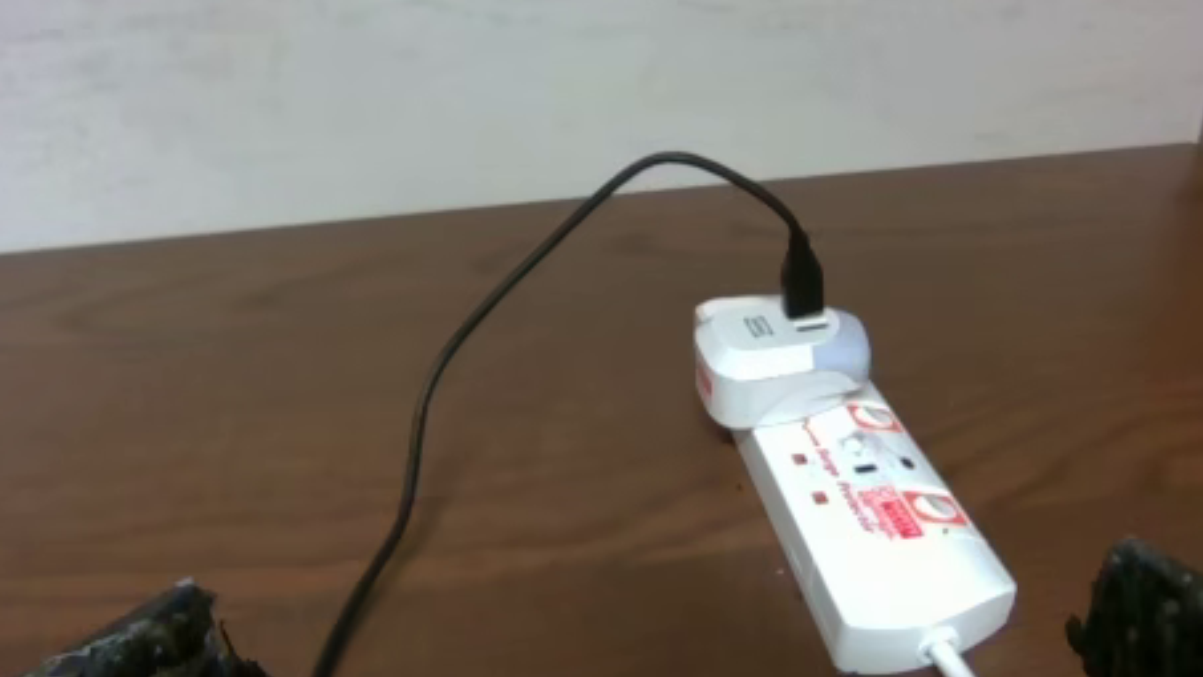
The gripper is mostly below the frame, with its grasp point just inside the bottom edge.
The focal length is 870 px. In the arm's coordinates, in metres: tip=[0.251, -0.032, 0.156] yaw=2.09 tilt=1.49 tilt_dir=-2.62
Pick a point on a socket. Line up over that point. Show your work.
Socket: at (880, 511)
Spot straight below the gripper: below the image
Gap right in the image ≈ 0.087 m
Gap up in the image ≈ 0.174 m
Image right, in the arm's axes = (cos(yaw), sin(yaw)) = (cos(2.09), sin(2.09)) = (-0.496, 0.868)
Image up, in the arm's axes = (-sin(yaw), cos(yaw)) = (-0.868, -0.496)
Move = gap right × image right + gap up × image up = 0.087 × (-0.496, 0.868) + 0.174 × (-0.868, -0.496) = (-0.194, -0.011) m
Target = tip + move = (0.251, -0.032) + (-0.194, -0.011) = (0.057, -0.043) m
Distance to move = √((-0.194)² + (-0.011)²) = 0.194 m
Lined up already (within 0.02 m)? 0.194 ≥ 0.02, so no
